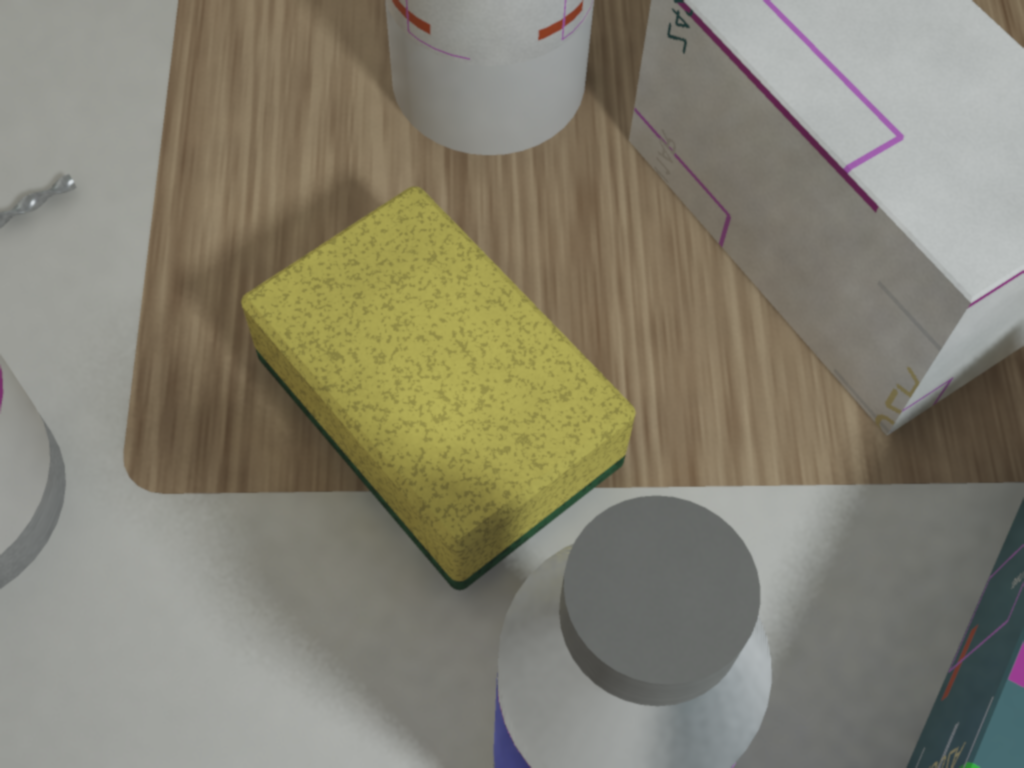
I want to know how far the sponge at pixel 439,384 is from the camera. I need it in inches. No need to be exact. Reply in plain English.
About 13 inches from the camera.
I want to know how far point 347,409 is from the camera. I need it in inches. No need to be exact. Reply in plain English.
About 13 inches from the camera.
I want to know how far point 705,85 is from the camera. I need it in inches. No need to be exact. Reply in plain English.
About 14 inches from the camera.
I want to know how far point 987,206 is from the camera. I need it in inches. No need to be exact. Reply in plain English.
About 12 inches from the camera.
